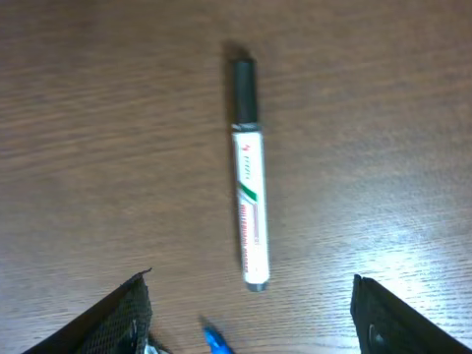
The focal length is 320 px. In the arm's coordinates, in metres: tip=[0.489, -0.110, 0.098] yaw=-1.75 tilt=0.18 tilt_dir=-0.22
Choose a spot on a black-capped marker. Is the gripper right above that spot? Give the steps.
Black-capped marker: at (249, 177)
Where the gripper would land: (253, 198)
Error right in the image ≈ -0.002 m
Error up in the image ≈ 0.013 m
Image right, in the arm's axes = (cos(yaw), sin(yaw)) = (cos(-1.75), sin(-1.75)) = (-0.178, -0.984)
Image up, in the arm's axes = (-sin(yaw), cos(yaw)) = (0.984, -0.178)
Move = error right × image right + error up × image up = -0.002 × (-0.178, -0.984) + 0.013 × (0.984, -0.178) = (0.013, 0.000) m
Goal = tip + move = (0.489, -0.110) + (0.013, 0.000) = (0.502, -0.110) m
Length of the move = √(0.013² + 0.000²) = 0.013 m
Lined up (within 0.02 m)? 0.013 < 0.02, so yes
